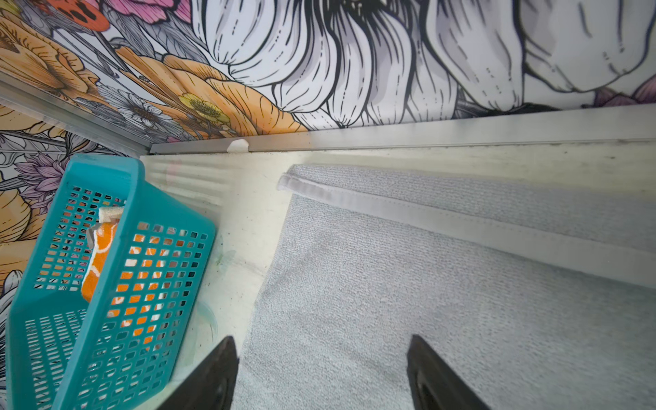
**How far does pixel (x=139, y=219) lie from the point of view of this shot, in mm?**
203mm

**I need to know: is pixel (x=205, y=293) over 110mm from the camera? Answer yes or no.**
yes

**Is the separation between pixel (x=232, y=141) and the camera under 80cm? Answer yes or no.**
yes

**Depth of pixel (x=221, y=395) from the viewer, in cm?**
8cm

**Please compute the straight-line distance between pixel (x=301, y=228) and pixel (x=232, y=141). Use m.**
0.22m

